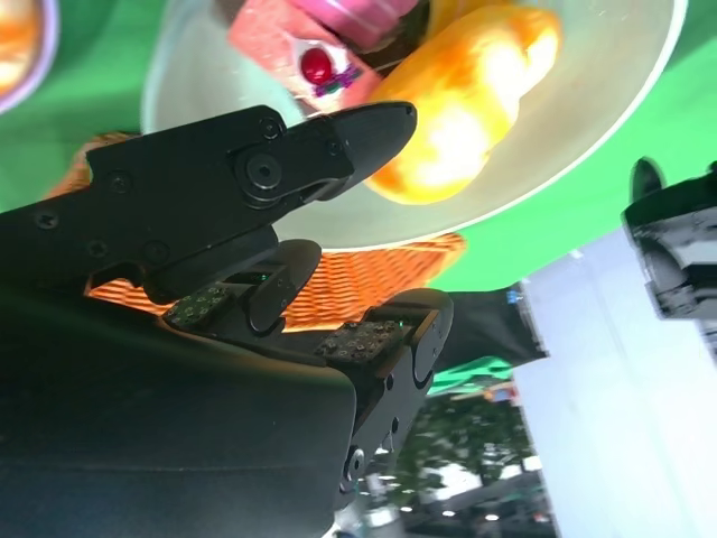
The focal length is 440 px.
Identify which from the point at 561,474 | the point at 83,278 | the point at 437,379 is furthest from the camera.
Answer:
the point at 561,474

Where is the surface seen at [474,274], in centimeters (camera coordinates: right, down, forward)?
(16.6, 0.9, 65.9)

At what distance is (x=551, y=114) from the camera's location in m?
0.23

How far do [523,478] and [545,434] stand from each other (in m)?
2.10

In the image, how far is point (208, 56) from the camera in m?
0.19

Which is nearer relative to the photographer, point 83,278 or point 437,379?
point 83,278

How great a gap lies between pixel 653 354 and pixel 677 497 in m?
0.61

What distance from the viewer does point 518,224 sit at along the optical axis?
20.51 inches

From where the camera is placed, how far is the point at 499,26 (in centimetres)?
16.2

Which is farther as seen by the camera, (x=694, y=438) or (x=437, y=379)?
(x=694, y=438)

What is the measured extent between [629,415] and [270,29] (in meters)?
2.50

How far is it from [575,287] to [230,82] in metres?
2.59

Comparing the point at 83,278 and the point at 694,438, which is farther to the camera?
the point at 694,438

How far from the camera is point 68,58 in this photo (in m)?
0.21

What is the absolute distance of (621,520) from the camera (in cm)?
205.5

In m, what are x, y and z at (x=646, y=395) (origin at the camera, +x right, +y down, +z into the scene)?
(1.346, 0.606, 2.052)

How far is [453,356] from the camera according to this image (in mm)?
1047

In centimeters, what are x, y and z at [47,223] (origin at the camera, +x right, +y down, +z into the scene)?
(-4.6, -0.6, 6.2)

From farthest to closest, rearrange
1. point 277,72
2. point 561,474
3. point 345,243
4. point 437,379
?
point 561,474 → point 437,379 → point 345,243 → point 277,72

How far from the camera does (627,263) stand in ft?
7.36

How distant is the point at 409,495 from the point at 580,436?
249.5cm

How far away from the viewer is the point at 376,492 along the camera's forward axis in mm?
1087

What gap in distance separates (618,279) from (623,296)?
92 mm
